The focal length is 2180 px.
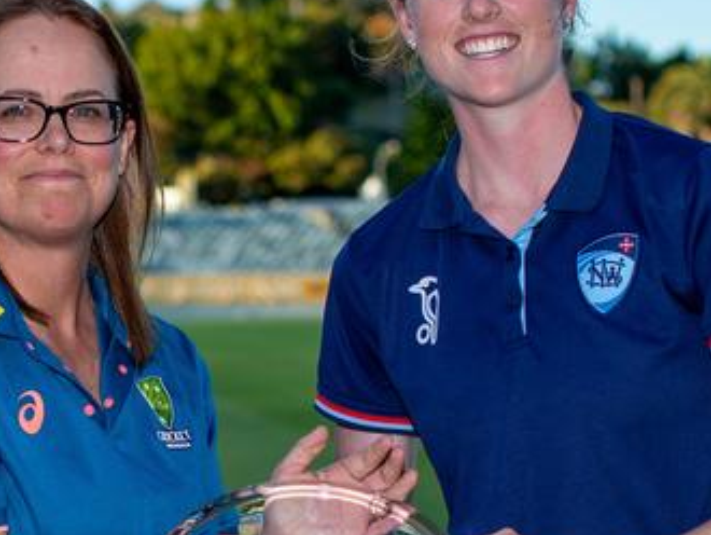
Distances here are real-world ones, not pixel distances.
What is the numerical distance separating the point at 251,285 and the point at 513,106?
160ft

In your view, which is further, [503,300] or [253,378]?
[253,378]

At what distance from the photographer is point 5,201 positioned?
3.19 metres

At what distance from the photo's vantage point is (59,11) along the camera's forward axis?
3.18m

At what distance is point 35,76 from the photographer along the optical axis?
314cm

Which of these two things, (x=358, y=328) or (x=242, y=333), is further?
(x=242, y=333)

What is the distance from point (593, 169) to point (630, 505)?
499mm

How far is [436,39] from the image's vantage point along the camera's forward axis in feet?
10.8

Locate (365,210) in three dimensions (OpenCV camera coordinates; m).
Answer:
(0.31, -1.87, 71.94)

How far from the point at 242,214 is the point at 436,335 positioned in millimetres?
67761

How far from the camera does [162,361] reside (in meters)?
3.38

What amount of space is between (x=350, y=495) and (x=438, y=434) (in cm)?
20

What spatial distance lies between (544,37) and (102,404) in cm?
85

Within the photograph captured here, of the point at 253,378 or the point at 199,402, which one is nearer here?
the point at 199,402

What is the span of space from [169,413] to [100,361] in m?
0.13

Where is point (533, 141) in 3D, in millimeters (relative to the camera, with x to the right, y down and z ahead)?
(269, -191, 3336)

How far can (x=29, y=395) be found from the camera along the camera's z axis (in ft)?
9.92

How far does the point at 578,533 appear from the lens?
10.2 ft

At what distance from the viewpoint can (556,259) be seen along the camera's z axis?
320 cm

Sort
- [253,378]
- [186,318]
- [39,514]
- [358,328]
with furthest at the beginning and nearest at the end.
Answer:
[186,318], [253,378], [358,328], [39,514]

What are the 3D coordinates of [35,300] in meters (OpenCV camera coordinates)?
(-0.47, 0.05, 3.21)

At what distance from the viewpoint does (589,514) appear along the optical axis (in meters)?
3.12

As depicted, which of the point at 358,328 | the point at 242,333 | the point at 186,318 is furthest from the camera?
the point at 186,318
